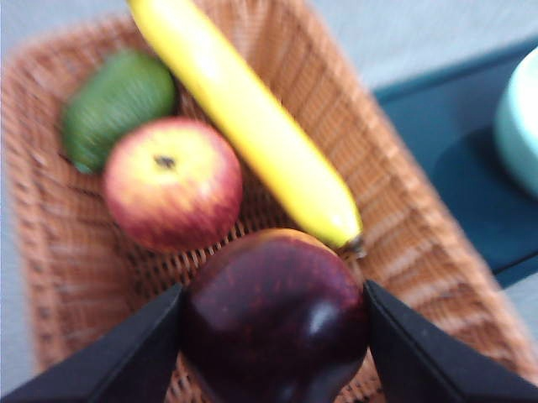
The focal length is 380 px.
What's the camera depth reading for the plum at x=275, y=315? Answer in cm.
About 10.4 cm.
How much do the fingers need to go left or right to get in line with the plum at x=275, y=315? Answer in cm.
Left by 0.1 cm.
